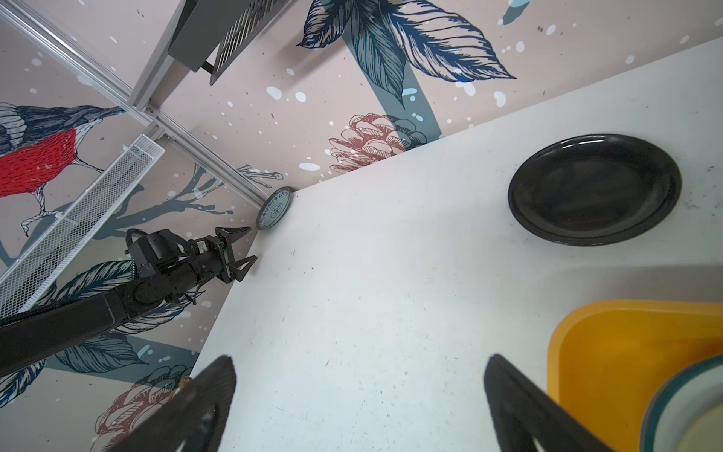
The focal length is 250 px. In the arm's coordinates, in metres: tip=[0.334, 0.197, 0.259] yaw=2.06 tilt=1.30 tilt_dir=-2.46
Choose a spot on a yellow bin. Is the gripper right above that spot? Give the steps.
Yellow bin: at (621, 344)
Where the gripper would land: (508, 435)
Gap right in the image ≈ 0.114 m
Gap up in the image ≈ 0.047 m
Image right, in the arm's axes = (cos(yaw), sin(yaw)) = (cos(2.06), sin(2.06)) = (-0.470, 0.883)
Image up, in the arm's axes = (-sin(yaw), cos(yaw)) = (-0.883, -0.470)
Move = gap right * image right + gap up * image up = 0.114 * (-0.470, 0.883) + 0.047 * (-0.883, -0.470) = (-0.095, 0.079) m
Target = tip + move = (0.334, 0.197) + (-0.095, 0.079) = (0.239, 0.276) m
Length of the move = sqrt((-0.095)^2 + 0.079^2) = 0.124 m
Lined up (within 0.02 m)? 0.124 >= 0.02, so no
